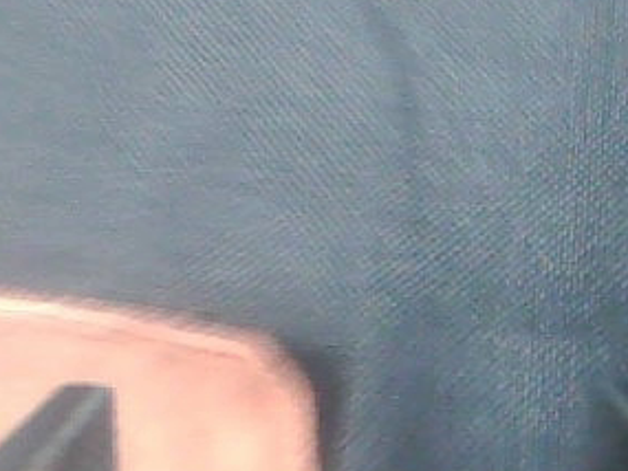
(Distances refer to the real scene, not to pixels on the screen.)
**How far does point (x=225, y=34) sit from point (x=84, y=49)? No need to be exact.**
~3 centimetres.

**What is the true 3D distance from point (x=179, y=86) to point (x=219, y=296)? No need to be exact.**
~5 centimetres.

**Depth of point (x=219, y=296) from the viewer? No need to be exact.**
~22 centimetres.

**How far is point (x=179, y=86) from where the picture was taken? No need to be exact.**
~23 centimetres.

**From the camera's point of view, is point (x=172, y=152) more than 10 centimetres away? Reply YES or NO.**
YES.

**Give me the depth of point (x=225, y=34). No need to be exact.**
~23 centimetres.

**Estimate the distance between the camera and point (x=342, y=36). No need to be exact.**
~23 centimetres.

